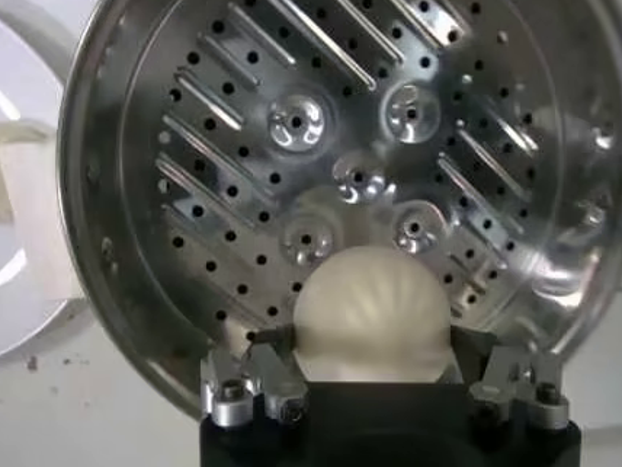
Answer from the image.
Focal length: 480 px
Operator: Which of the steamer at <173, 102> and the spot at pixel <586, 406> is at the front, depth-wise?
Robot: The nearer one is the steamer at <173, 102>.
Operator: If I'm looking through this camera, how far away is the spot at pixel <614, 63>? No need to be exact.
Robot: Around 24 centimeters.
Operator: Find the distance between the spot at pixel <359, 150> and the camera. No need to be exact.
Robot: Around 30 centimeters.
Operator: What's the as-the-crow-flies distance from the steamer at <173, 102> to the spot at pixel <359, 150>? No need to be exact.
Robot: My estimate is 11 centimeters.
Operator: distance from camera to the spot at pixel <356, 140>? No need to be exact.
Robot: The spot at pixel <356, 140> sits about 30 centimeters away.
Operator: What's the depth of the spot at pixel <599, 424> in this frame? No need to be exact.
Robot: About 57 centimeters from the camera.
